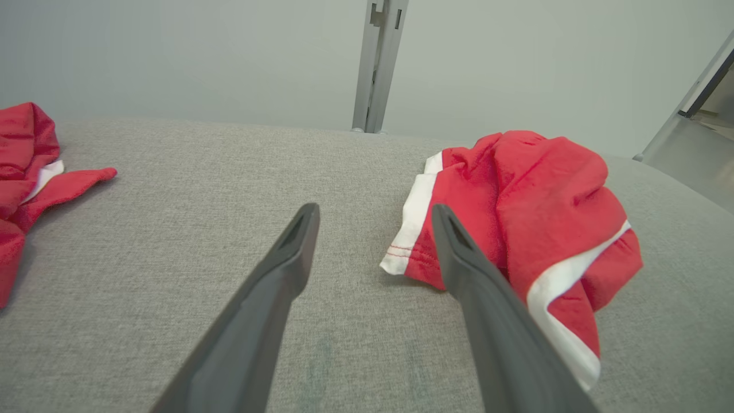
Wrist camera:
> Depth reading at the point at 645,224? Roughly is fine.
approx. 30 cm
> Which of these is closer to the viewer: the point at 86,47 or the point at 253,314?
the point at 253,314
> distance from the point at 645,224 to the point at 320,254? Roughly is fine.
approx. 36 cm
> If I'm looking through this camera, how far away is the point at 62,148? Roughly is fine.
approx. 25 cm
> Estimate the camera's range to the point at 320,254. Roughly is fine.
approx. 20 cm
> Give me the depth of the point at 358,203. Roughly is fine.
approx. 24 cm
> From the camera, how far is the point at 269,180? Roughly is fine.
approx. 25 cm
